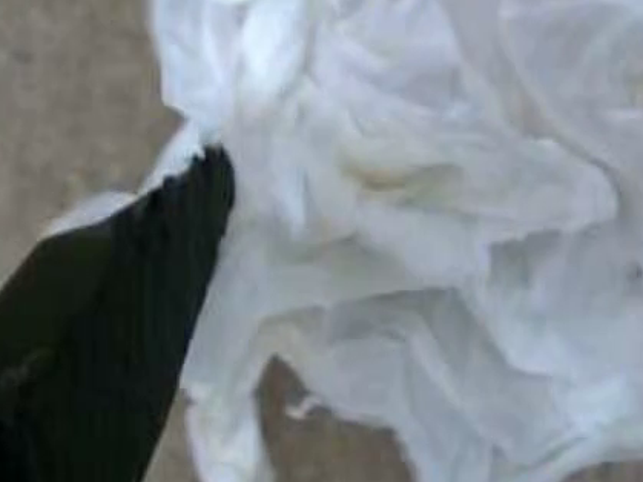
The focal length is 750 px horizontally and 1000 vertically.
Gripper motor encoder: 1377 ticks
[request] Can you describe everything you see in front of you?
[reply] A crumpled, thin white material, possibly a plastic bag or tissue, fills most of the view, with a faint yellowish patch on it. It lies on a brownish-grey surface. A dark, ridged gripper finger reaches in from the left and overlaps its edge.
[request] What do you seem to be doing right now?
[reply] I seem to be reaching for or gripping a crumpled, thin white item on the ground.
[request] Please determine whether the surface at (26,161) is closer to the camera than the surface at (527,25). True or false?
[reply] False
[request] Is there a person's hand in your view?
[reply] No, there isn't.
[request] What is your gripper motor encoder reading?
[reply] My gripper motor encoder reads 1377 ticks.
